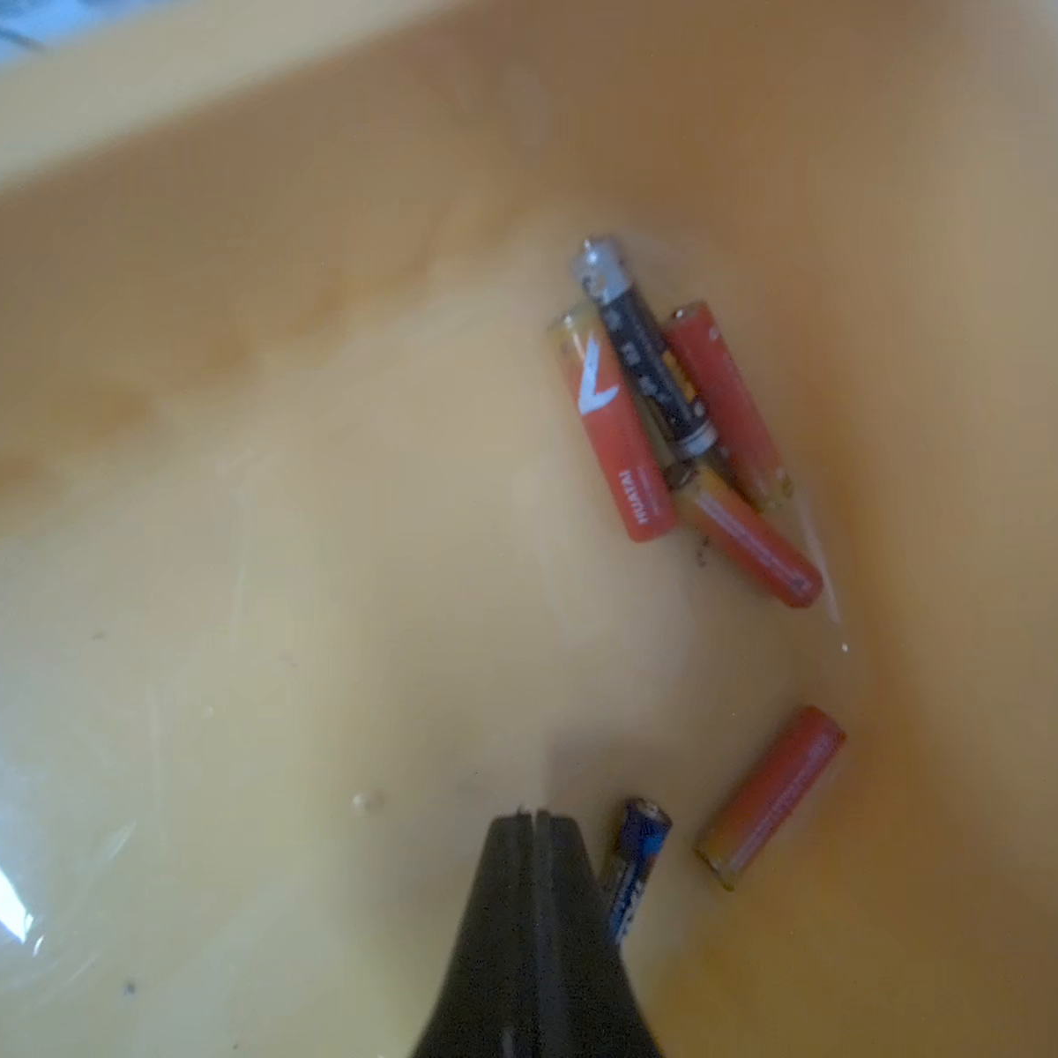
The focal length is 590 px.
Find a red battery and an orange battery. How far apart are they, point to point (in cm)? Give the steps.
Red battery: at (795, 762), depth ≈ 13.4 cm
Orange battery: at (607, 409), depth ≈ 10.6 cm
Offset across the image ≈ 8.4 cm
Depth offset = 13.4 - 10.6 = 2.8 cm
Distance = √(offset across the image² + depth offset²) = √(8.4² + 2.8²) = 8.9 cm
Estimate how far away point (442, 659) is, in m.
0.109
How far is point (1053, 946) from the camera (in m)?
0.100
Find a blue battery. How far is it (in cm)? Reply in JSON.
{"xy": [642, 831], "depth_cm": 12.3}
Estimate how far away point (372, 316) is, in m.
0.095
